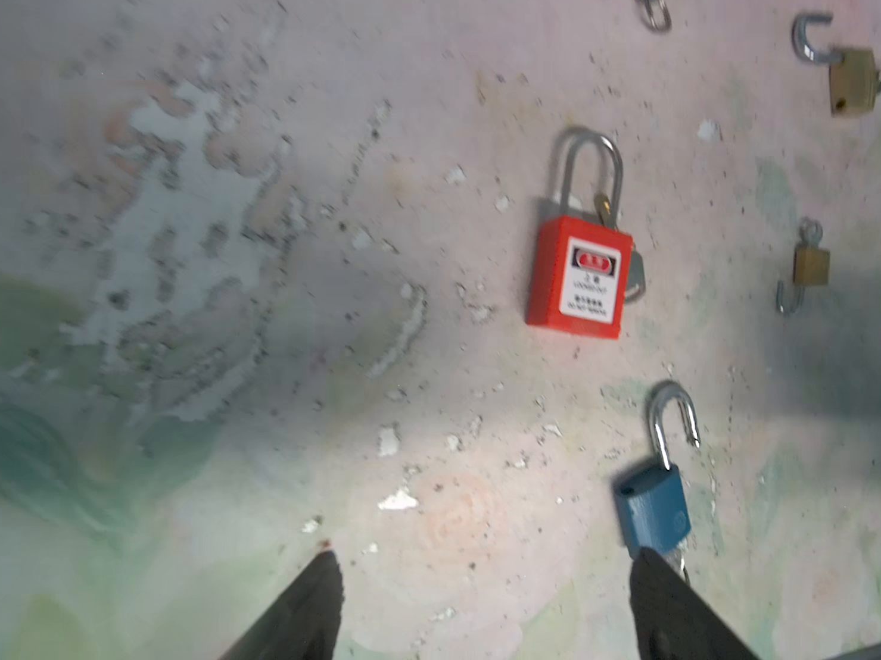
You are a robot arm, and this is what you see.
> Working up from the photo's lower edge, would the red padlock at (582, 250) be met later than the brass padlock at (856, 76)?
no
> Keeping the brass padlock at (856, 76) visible while masking the blue padlock at (650, 493), from which side of the image should a card slide in: left or right?
left
> If motion from the brass padlock at (856, 76)'s position to the shackle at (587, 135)'s position continued one more equal step, would it end up to the right or left of the shackle?
left
